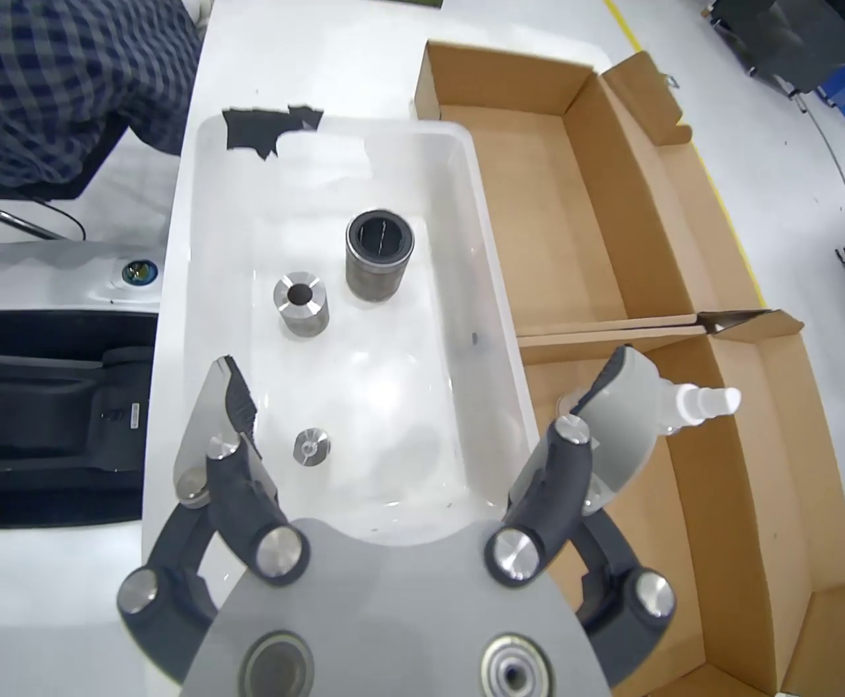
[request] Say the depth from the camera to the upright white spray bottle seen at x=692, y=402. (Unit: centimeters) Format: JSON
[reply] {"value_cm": 18.1}
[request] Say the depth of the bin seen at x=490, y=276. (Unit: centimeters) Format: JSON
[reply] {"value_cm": 21.3}
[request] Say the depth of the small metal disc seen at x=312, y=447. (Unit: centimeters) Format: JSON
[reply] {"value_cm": 20.9}
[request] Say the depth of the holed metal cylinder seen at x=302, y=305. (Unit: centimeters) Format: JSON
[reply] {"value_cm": 24.6}
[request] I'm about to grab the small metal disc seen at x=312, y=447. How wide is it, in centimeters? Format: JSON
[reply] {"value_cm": 2.4}
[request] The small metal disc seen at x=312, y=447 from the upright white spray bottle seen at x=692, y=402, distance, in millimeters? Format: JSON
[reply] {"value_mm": 242}
